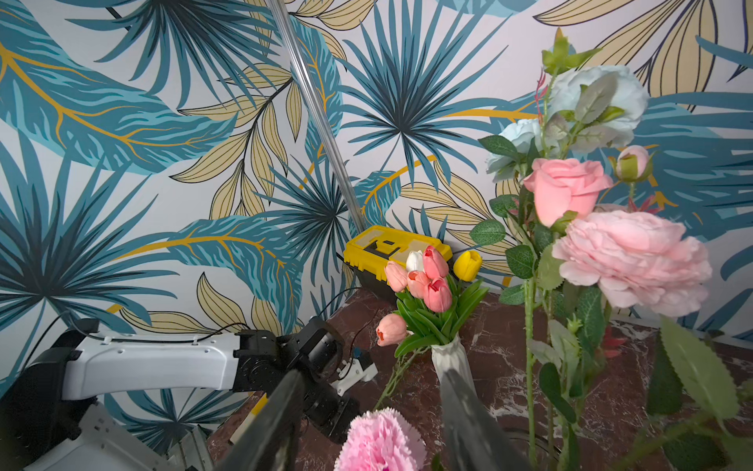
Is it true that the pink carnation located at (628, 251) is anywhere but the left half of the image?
yes
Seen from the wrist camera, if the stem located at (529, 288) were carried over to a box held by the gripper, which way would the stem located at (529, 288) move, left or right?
left
